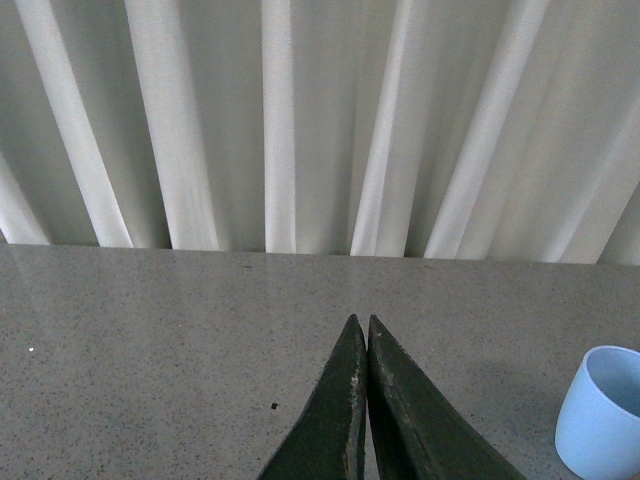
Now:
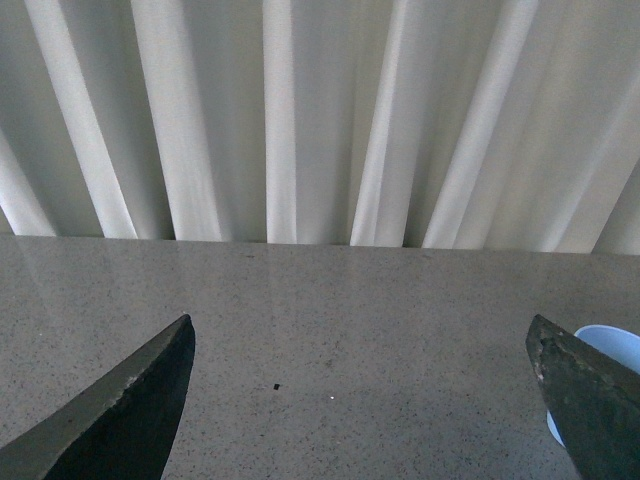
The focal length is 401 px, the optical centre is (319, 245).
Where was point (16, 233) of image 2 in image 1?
[9, 241]
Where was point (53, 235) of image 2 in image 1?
[47, 243]
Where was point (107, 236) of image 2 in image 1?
[102, 245]
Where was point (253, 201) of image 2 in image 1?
[251, 210]
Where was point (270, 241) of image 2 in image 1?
[269, 250]
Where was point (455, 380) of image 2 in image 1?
[459, 399]
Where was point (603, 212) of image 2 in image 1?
[609, 222]
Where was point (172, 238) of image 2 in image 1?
[168, 247]
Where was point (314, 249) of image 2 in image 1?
[313, 259]
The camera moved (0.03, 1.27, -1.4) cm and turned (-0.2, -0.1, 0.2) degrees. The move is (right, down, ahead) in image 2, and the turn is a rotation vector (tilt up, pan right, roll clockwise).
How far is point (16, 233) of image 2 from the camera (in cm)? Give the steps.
In image 1: (9, 241)
Lens distortion: small
With the camera's turn undone = (9, 241) rotated by (0.2, 0.1, -0.2) degrees = (10, 241)
Parallax in y = 241 - 233 = 8 px, too small to triangulate
Depth ≈ 66.7 cm
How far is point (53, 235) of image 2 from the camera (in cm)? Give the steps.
In image 1: (47, 243)
Lens distortion: small
With the camera's turn undone = (47, 243) rotated by (0.2, 0.1, -0.2) degrees = (48, 243)
Parallax in y = 243 - 235 = 8 px, too small to triangulate
Depth ≈ 67.0 cm
